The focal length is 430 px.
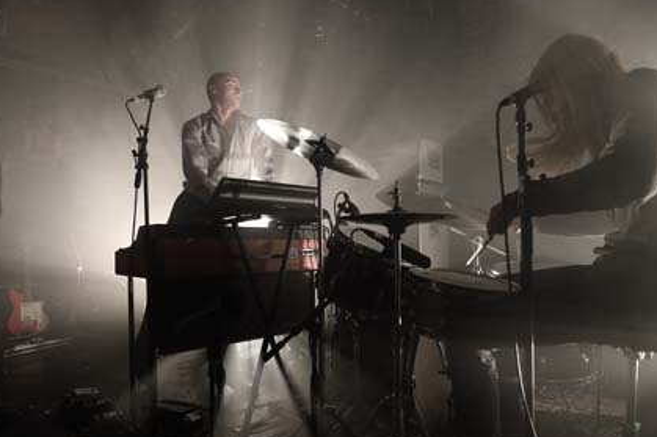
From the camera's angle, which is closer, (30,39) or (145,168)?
(145,168)

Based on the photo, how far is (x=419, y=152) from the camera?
6.16 metres

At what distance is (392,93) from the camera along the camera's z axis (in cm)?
637

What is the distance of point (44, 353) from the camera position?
15.9 feet

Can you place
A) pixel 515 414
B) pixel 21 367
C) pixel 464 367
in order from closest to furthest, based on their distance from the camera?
pixel 464 367
pixel 515 414
pixel 21 367

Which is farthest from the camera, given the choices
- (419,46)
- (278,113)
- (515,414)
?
(278,113)

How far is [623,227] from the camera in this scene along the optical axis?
1882 mm

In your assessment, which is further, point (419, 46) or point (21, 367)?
point (419, 46)

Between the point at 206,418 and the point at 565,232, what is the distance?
254 centimetres

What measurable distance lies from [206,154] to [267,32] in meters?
3.00

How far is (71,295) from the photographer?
560cm

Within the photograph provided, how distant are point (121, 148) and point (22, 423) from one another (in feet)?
17.7

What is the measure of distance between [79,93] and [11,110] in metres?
1.05

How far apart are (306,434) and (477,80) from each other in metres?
5.03

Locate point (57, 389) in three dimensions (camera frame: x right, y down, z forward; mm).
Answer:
(-2406, 1520, 3765)

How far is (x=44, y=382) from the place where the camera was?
3947 millimetres

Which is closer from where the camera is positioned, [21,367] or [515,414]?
[515,414]

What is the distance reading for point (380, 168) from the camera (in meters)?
6.80

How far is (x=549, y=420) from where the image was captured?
2.98m

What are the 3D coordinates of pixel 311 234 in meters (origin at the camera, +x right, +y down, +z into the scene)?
(-0.12, 0.12, 3.10)

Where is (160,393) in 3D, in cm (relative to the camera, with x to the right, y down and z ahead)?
(-141, 148, 356)

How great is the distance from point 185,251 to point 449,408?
1.86 m

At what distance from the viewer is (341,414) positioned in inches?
121
